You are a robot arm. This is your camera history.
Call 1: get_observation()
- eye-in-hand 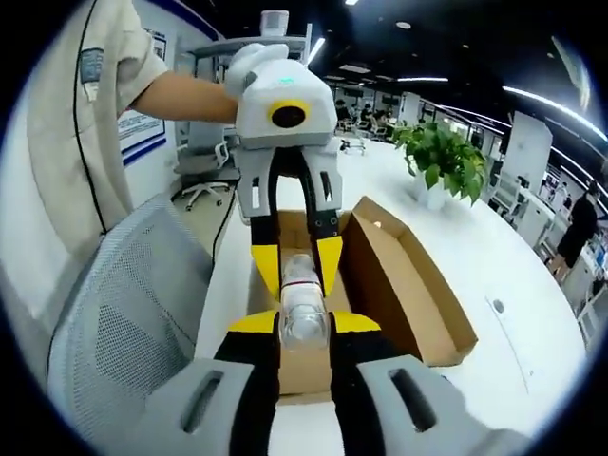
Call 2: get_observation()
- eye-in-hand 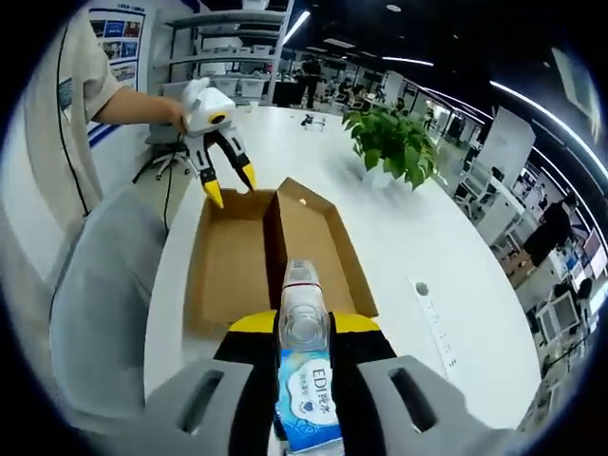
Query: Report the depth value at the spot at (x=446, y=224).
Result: 65.8 cm.
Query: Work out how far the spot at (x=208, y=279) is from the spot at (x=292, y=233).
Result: 18.7 cm.
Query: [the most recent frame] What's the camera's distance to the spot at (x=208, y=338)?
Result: 26.0 cm.
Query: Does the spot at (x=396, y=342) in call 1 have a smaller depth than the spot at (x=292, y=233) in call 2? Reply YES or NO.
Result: YES.
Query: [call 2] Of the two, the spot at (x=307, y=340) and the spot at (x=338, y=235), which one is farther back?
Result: The spot at (x=338, y=235).
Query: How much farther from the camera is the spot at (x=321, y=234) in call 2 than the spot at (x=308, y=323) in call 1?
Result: 35.1 cm.
